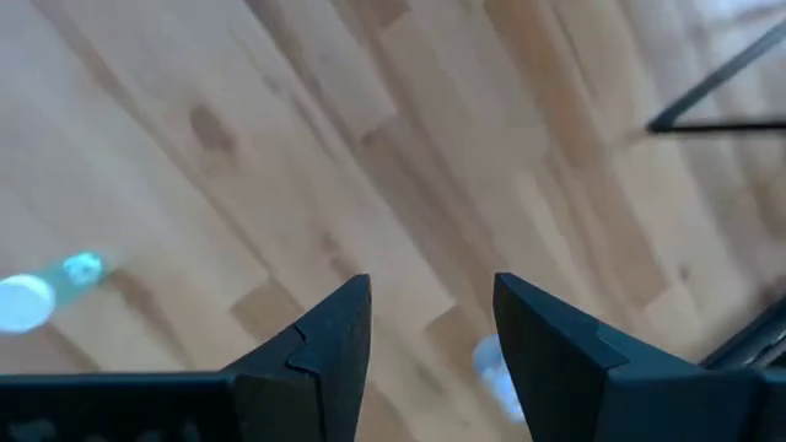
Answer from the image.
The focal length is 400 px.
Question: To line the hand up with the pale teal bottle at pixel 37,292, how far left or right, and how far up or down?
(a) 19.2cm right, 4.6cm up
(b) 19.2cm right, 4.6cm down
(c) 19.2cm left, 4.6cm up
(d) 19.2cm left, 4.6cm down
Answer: d

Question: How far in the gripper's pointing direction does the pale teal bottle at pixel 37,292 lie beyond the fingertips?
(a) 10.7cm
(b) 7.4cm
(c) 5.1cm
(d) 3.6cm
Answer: b

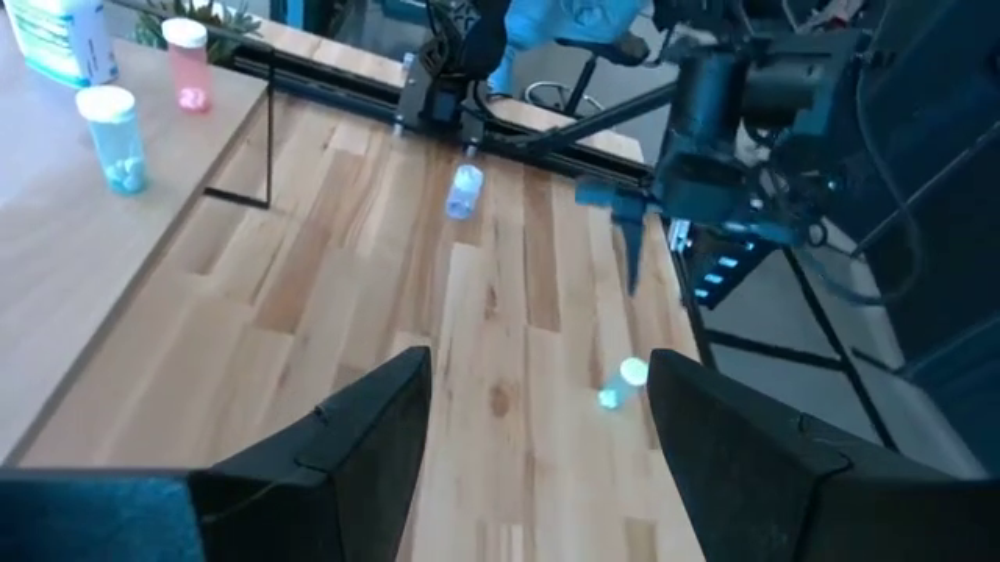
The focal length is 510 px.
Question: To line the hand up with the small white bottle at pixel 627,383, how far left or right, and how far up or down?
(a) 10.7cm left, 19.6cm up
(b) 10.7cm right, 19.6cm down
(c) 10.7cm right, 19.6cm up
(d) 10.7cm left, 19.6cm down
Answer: b

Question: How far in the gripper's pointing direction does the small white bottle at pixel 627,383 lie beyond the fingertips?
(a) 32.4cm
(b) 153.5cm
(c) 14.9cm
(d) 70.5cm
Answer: a

